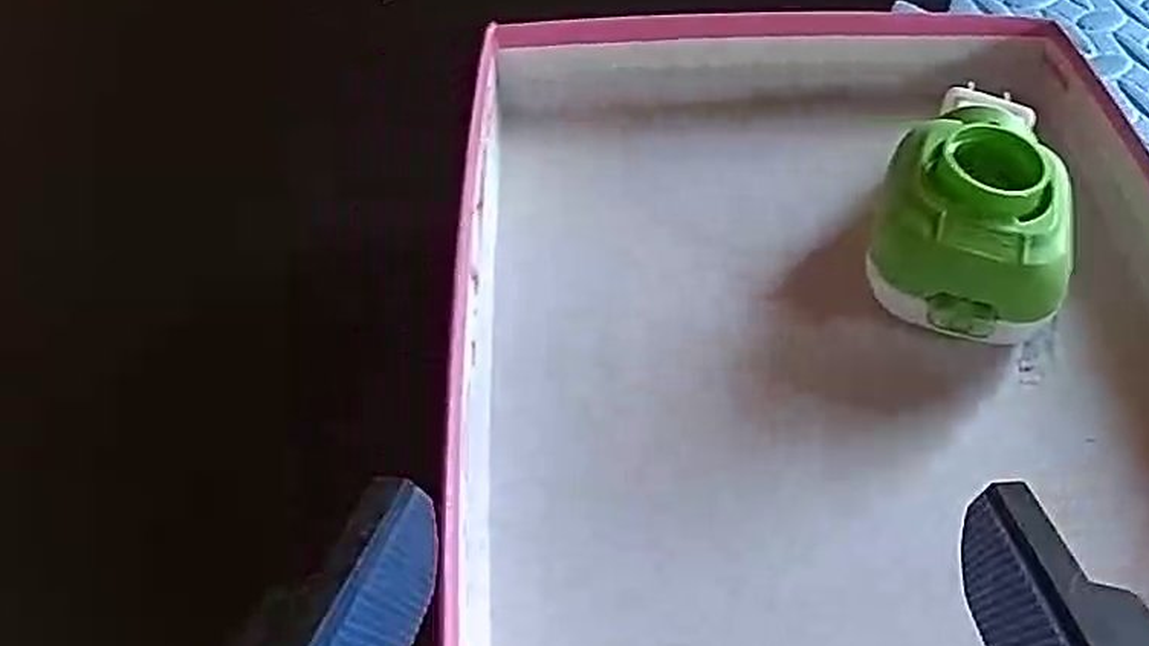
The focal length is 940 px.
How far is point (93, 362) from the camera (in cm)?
23.2
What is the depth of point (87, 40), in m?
0.352
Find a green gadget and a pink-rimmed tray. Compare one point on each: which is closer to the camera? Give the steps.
Green gadget: at (972, 231), depth ≈ 21.4 cm
Pink-rimmed tray: at (805, 602), depth ≈ 18.5 cm
Comparison: 18.5 < 21.4
Closer to the camera: pink-rimmed tray
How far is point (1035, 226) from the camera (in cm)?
21.4
